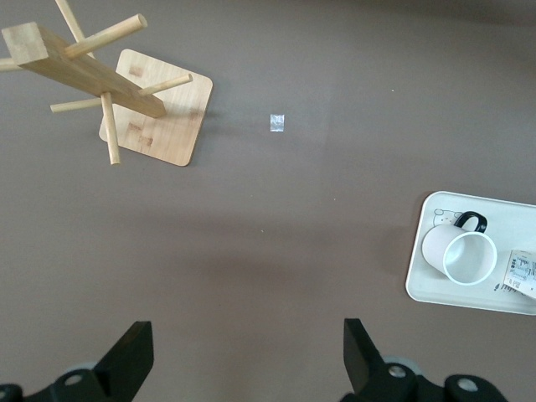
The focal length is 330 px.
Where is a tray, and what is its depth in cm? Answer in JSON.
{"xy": [511, 219], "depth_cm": 62.3}
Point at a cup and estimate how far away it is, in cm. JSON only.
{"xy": [461, 253], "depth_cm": 62.5}
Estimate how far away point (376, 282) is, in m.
0.627
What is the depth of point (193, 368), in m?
0.632
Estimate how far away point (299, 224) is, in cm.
60.2
